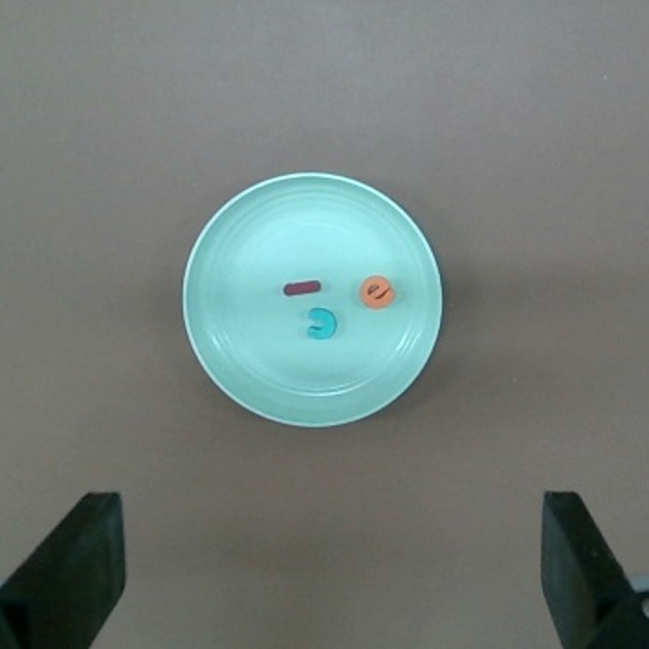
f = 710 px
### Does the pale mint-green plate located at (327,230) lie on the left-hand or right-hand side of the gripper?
left

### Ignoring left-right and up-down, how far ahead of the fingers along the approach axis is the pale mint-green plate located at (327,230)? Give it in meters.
~0.391 meters

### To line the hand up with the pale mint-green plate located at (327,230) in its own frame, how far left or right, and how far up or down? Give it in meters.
left: 0.031 meters, up: 0.035 meters

